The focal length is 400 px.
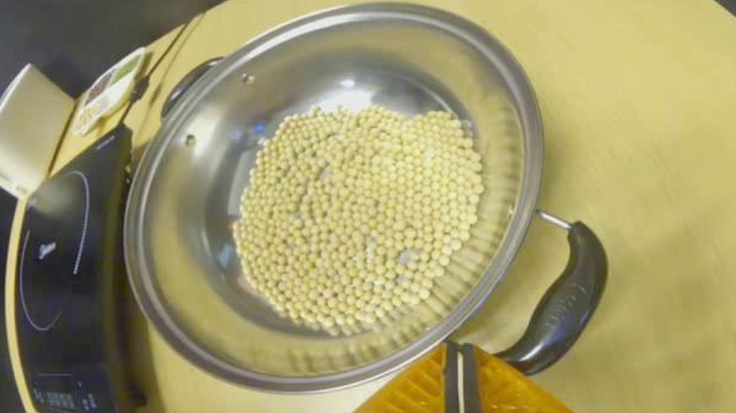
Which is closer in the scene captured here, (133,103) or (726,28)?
(726,28)

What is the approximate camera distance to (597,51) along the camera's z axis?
0.26m

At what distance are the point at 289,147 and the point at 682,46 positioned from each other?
13.97 inches

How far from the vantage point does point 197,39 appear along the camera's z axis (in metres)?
0.52

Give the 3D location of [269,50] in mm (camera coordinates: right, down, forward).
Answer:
(-85, -138, 284)

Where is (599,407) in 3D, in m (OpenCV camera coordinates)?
(0.118, 0.129, 0.159)

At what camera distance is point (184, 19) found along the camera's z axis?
56.7cm

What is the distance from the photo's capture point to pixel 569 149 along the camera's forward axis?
232 millimetres

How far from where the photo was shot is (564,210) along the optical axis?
8.52 inches

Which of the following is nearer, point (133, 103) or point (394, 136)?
point (394, 136)

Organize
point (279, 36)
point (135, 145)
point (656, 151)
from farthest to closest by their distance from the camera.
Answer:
point (135, 145) → point (279, 36) → point (656, 151)

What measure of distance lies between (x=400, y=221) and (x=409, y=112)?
94 mm

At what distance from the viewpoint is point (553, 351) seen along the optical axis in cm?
14.0

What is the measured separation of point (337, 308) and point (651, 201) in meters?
0.21

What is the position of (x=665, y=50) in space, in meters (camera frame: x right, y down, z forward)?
(0.246, -0.157, 0.237)

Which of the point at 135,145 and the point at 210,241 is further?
the point at 135,145

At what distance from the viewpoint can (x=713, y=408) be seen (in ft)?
0.41

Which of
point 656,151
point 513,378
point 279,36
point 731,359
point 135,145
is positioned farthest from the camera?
point 135,145

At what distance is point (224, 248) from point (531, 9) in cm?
36.5

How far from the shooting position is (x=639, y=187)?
202 millimetres

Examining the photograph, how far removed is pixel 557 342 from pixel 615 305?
0.235 feet

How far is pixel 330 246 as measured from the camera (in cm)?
25.9

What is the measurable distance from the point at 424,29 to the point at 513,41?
0.11m
